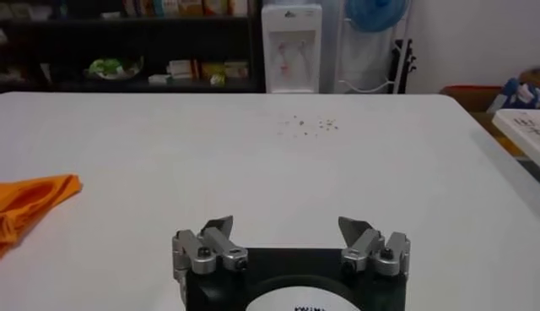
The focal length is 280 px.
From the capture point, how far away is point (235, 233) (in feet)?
1.117

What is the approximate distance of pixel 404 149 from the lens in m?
0.473

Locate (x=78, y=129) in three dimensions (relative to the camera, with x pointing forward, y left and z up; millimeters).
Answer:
(587, 412, 61)

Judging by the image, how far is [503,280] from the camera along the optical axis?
27.8cm

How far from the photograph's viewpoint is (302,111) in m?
0.607

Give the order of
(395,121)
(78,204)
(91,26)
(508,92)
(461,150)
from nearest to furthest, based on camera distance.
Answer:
(78,204) → (461,150) → (395,121) → (508,92) → (91,26)

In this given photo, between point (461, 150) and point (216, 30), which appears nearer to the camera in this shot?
point (461, 150)

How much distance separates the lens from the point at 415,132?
51.5 cm

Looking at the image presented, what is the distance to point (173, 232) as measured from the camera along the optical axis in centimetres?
34.6

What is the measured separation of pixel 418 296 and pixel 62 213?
45.3 cm

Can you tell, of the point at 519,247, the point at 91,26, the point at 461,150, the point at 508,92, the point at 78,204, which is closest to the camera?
the point at 519,247

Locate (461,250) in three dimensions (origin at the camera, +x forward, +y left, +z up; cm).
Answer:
(30.7, -20.9, -10.2)

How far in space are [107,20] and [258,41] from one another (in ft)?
2.840

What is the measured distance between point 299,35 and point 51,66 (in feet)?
5.526

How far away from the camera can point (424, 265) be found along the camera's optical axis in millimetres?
295

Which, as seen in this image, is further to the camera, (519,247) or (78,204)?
(78,204)

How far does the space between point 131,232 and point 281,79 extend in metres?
1.325

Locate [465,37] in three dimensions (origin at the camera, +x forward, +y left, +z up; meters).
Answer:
(1.632, -1.133, 0.711)

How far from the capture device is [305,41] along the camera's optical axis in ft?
4.623

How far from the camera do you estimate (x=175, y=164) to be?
1.537ft

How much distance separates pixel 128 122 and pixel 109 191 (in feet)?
0.778

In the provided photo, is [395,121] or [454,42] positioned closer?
[395,121]

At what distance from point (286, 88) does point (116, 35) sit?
3.983 feet
